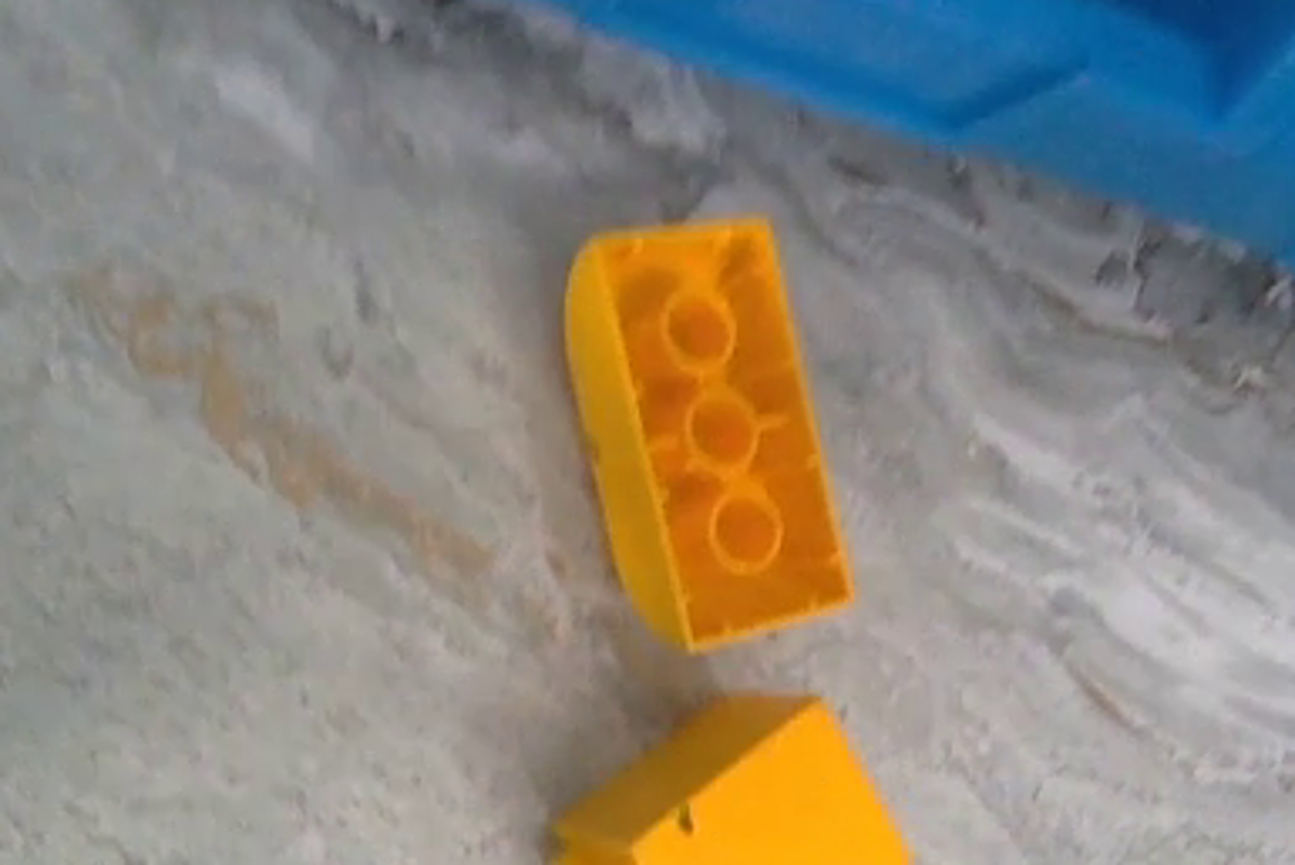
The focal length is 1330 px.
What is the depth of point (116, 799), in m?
0.18
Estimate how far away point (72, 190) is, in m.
0.18
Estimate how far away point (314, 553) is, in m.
0.20
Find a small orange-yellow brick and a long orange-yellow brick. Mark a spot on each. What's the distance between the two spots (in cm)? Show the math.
Small orange-yellow brick: pixel (731, 849), depth ≈ 19.2 cm
Long orange-yellow brick: pixel (708, 429), depth ≈ 21.1 cm
Gap in the image plane ≈ 6.3 cm
Depth gap = 21.1 − 19.2 = 1.9 cm
Distance = √(gap in the image plane² + depth gap²) = √(6.3² + 1.9²) = 6.6 cm
